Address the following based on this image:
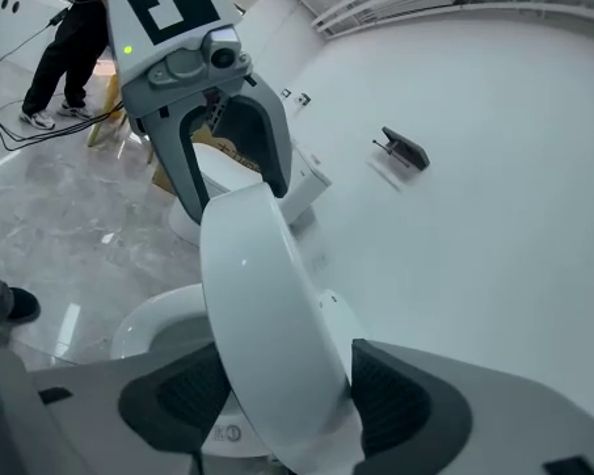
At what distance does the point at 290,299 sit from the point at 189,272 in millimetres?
1011

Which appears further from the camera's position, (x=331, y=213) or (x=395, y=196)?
(x=331, y=213)

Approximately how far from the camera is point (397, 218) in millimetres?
757

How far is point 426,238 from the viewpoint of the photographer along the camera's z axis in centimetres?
64.0

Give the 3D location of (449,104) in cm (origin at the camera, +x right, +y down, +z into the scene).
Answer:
(77.2, -67.8, 76.0)

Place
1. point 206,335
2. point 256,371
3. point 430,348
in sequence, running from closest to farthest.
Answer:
1. point 256,371
2. point 206,335
3. point 430,348

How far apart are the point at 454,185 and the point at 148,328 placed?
0.985 meters

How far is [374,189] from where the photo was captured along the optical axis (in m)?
0.907

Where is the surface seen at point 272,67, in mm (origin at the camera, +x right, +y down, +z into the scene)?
(-497, -3589, 3446)

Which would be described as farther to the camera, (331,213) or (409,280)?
(331,213)

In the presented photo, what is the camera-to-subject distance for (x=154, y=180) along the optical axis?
108.6 centimetres

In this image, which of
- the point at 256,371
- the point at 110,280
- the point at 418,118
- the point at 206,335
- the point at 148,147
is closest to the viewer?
the point at 256,371

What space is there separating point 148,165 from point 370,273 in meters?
1.521

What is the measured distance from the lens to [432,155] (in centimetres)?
74.5

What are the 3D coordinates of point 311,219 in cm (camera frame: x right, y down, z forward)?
(8.4, -10.3, 114.5)

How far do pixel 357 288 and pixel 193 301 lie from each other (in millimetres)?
605

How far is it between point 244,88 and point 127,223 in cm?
103.5

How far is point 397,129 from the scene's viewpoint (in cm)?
94.9

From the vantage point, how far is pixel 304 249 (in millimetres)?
1070

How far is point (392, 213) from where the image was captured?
0.783m

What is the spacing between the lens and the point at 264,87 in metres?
0.147

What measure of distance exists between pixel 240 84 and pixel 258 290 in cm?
16.0

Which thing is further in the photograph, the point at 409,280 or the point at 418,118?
the point at 418,118
